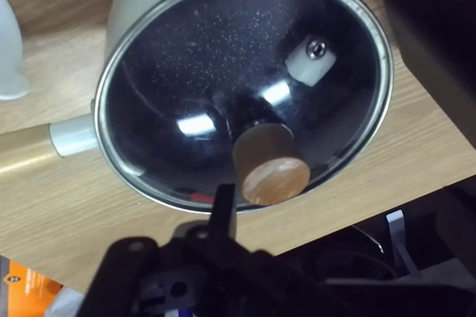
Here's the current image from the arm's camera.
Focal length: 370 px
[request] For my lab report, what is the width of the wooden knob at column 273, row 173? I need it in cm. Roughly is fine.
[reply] 3 cm
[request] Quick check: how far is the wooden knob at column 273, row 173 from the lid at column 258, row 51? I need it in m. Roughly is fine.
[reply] 0.06 m
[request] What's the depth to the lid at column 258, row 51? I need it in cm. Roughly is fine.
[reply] 18 cm
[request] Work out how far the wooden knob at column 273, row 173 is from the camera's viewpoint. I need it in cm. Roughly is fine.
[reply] 18 cm
